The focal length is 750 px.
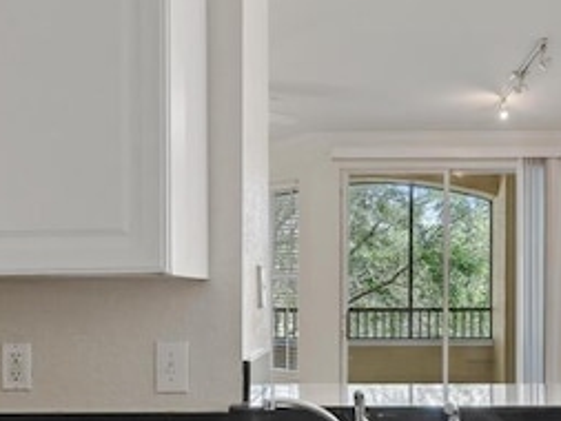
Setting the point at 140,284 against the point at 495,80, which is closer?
the point at 140,284

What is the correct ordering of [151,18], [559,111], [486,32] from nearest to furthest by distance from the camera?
[151,18]
[486,32]
[559,111]

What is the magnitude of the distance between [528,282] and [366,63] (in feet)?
9.17

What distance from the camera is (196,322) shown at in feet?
5.85

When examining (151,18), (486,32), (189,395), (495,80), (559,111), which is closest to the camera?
(151,18)

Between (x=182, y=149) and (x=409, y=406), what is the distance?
81 centimetres

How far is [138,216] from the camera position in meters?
1.46

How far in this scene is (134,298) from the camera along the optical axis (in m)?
1.80

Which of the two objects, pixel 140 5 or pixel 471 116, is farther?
pixel 471 116

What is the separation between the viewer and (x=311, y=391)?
206 cm

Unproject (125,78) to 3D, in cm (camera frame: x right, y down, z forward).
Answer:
(-30, -25, 148)

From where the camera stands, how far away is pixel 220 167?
178cm

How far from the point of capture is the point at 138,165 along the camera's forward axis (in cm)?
147

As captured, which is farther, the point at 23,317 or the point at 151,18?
the point at 23,317

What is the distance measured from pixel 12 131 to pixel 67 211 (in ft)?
0.62

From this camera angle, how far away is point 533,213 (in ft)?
20.1

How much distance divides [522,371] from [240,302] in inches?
194

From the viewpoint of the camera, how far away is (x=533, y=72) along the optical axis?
14.5 ft

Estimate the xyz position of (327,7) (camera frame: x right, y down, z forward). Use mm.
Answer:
(216, -913, 3458)

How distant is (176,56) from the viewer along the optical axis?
1.53 meters

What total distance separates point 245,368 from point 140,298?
30cm

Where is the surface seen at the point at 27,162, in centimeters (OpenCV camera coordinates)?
(-49, -9, 149)

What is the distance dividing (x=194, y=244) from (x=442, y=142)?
476 centimetres
